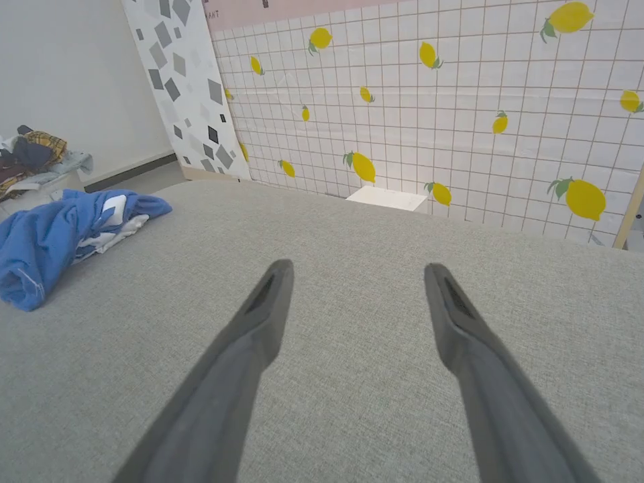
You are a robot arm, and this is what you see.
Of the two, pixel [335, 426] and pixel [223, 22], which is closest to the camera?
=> Pixel [335, 426].
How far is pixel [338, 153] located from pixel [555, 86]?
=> Roughly 24 inches in a straight line.
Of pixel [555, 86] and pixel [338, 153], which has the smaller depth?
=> Should be pixel [555, 86].
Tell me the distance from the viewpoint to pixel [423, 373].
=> Its depth is about 9 inches.
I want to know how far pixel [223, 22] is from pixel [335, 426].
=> They're about 49 inches apart.
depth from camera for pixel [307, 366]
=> Somewhere near 9 inches.
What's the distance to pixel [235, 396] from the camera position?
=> 3 inches from the camera.
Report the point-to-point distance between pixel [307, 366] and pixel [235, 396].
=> Estimated: 7 inches.
